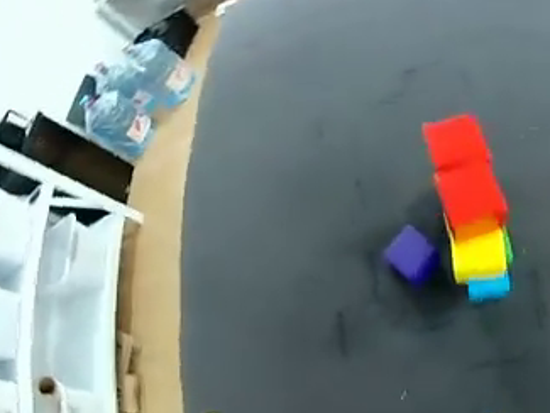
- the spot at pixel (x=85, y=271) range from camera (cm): 133.2
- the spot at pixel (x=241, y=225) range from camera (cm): 37.4
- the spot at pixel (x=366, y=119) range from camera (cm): 35.2
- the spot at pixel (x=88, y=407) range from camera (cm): 110.3
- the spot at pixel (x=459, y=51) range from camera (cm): 33.4
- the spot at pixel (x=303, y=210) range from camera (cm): 34.2
